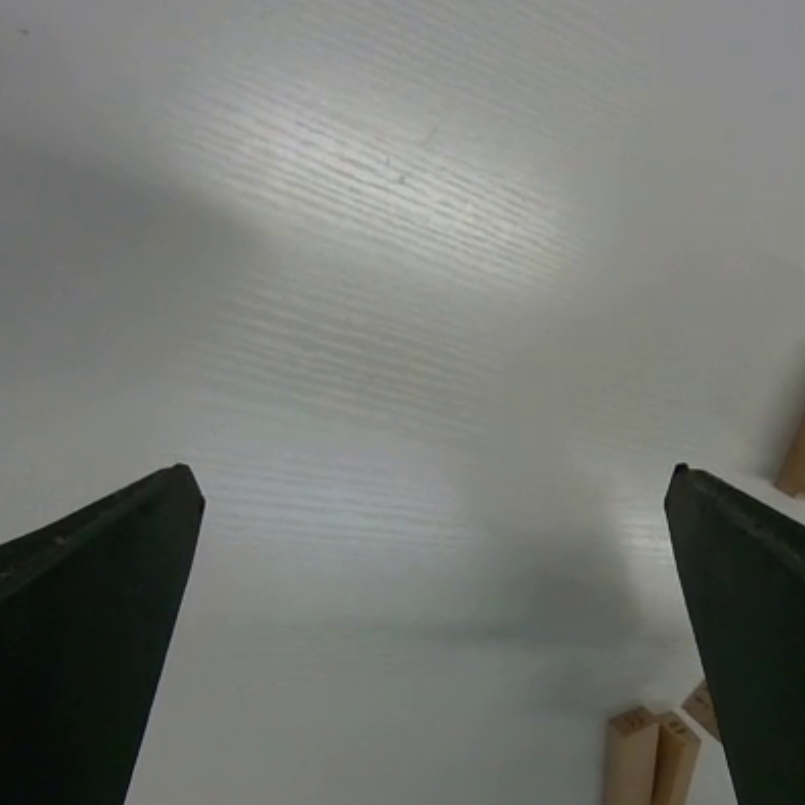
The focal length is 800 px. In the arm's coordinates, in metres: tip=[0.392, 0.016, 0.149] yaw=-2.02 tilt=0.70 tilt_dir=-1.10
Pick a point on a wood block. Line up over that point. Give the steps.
Wood block: at (634, 730)
Going straight down, the gripper lands at: (253, 318)
Error right in the picture ≈ 0.181 m
Error up in the picture ≈ -0.254 m
Picture right, in the arm's axes = (cos(yaw), sin(yaw)) = (cos(-2.02), sin(-2.02)) = (-0.434, -0.901)
Picture up, in the arm's axes = (-sin(yaw), cos(yaw)) = (0.901, -0.434)
Move = error right × picture right + error up × picture up = 0.181 × (-0.434, -0.901) + (-0.254) × (0.901, -0.434) = (-0.307, -0.053) m
Goal = tip + move = (0.392, 0.016) + (-0.307, -0.053) = (0.085, -0.037) m
Length of the move = √((-0.307)² + (-0.053)²) = 0.312 m
Lined up before the move (within 0.02 m)? 0.312 ≥ 0.02, so no
